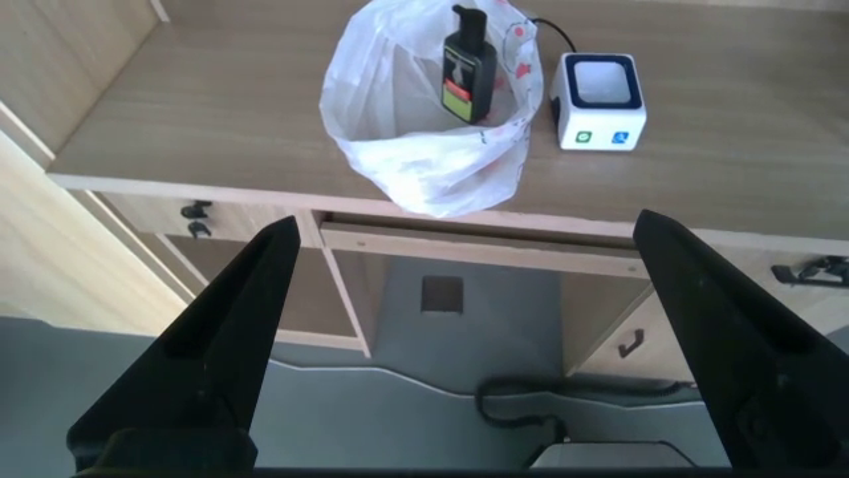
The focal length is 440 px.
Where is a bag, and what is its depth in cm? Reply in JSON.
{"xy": [425, 173], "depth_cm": 45.9}
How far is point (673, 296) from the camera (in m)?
0.108
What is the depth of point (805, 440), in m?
0.071
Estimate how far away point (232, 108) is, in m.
0.583
